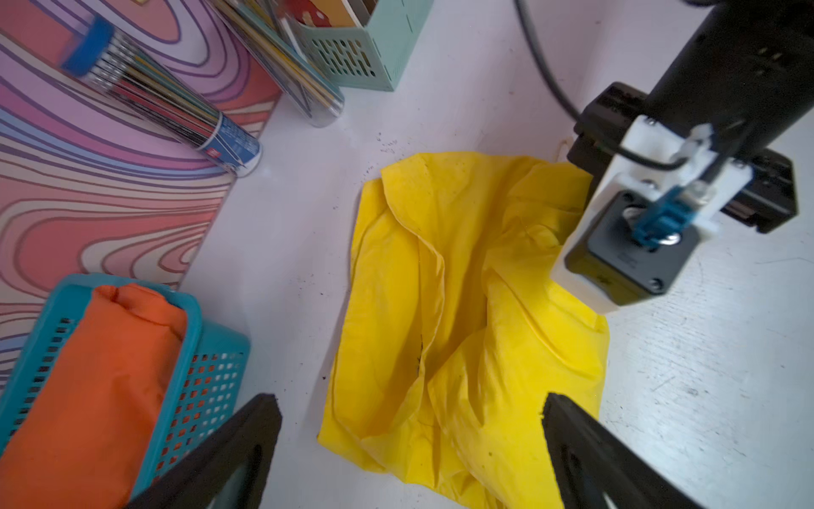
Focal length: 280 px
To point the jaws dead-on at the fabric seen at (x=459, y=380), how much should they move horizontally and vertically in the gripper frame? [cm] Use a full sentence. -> Aligning the claw with the fabric seen at (x=459, y=380) in the gripper frame takes 4.0 cm right and 9.7 cm down.
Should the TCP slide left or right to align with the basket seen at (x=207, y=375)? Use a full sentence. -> To center on the basket seen at (x=207, y=375), the arm must translate left.
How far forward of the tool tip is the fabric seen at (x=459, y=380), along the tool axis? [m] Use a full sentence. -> Along where the gripper points, the separation between its tips and the fabric seen at (x=459, y=380) is 0.093 m.
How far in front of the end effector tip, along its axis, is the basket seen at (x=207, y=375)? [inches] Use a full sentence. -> Measured along the approach axis, the fingertips are short of the basket seen at (x=207, y=375) by 5.7 in.
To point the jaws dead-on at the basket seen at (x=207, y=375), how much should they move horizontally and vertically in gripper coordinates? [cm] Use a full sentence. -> The sideways and vertical offset from the gripper's axis to the basket seen at (x=207, y=375) is 20.6 cm left and 15.2 cm down.
